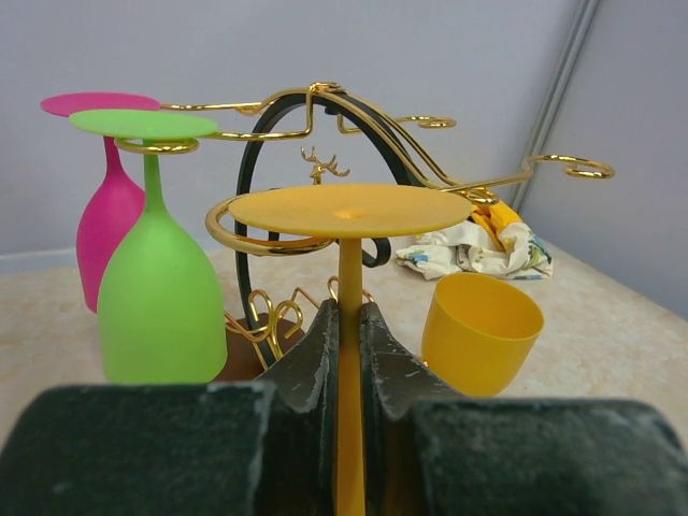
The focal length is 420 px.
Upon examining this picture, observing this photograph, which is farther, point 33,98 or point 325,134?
point 325,134

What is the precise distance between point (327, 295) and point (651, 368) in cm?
44.3

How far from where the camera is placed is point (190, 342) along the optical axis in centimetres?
26.2

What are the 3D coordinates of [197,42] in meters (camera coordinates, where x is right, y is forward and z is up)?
(-0.191, 0.521, 0.271)

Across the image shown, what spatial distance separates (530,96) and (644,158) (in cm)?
24.9

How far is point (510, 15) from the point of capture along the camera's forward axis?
736mm

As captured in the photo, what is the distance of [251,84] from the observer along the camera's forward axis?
0.579 m

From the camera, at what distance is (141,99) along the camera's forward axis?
1.043ft

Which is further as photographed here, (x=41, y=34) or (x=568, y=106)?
(x=568, y=106)

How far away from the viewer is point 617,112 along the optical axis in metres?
0.778

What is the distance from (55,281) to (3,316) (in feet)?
0.247

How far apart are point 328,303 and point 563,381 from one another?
465mm

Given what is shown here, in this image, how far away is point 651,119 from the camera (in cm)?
73.1

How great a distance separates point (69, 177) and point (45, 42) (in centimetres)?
15.4

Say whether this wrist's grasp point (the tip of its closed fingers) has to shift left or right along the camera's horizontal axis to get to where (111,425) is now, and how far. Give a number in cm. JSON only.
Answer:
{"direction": "left", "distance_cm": 2.0}

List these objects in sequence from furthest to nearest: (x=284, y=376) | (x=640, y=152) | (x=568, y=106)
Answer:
(x=568, y=106), (x=640, y=152), (x=284, y=376)

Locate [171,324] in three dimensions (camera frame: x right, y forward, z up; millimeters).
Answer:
(-107, 252, -39)

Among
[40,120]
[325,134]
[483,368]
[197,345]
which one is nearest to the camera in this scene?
[197,345]

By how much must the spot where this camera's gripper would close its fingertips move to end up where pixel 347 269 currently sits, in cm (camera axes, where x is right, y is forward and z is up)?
(-0.1, -1.7, 1.6)

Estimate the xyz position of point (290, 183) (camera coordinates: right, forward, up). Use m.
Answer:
(-0.096, 0.687, 0.123)

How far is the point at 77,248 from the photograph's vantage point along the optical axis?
13.21 inches

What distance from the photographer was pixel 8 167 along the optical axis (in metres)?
0.489

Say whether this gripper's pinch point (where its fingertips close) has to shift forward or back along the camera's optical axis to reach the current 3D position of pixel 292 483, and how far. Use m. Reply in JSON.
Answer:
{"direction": "back", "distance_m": 0.106}

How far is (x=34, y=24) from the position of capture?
1.440 feet

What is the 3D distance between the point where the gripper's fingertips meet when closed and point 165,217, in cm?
16.2

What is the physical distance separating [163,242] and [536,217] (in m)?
0.883

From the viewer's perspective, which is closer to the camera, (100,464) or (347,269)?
(100,464)
